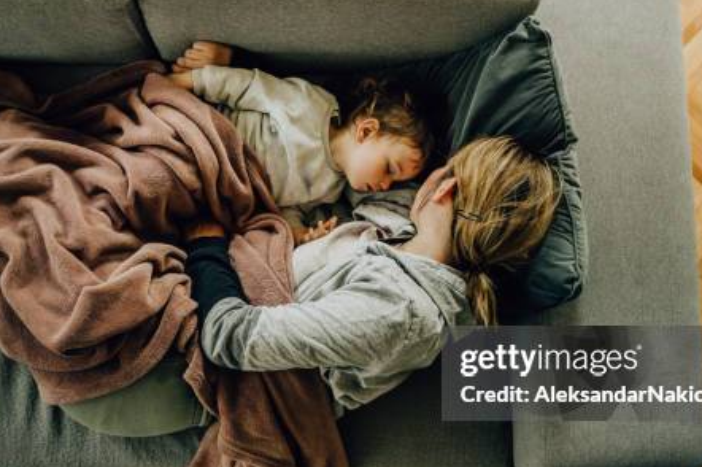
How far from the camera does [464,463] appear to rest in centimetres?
115

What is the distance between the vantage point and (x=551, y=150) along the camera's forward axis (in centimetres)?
108

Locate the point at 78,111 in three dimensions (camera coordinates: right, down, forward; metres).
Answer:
(-0.47, -0.21, 1.17)

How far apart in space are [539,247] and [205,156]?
0.56 metres

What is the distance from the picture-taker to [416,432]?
115 cm

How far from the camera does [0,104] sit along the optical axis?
1.14 m

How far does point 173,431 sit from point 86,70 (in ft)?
2.15

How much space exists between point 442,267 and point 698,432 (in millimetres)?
490

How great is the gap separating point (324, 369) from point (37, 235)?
490 mm

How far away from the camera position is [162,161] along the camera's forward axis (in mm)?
1087

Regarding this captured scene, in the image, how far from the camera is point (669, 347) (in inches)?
42.3

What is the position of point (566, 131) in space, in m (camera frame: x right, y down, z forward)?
(0.34, -0.16, 1.06)

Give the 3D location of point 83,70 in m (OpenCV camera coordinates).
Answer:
(-0.48, -0.29, 1.22)

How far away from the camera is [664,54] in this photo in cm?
116

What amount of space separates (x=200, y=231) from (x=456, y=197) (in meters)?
0.44

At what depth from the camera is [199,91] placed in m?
1.16

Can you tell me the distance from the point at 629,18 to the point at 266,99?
0.64 metres

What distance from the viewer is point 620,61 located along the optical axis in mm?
1158
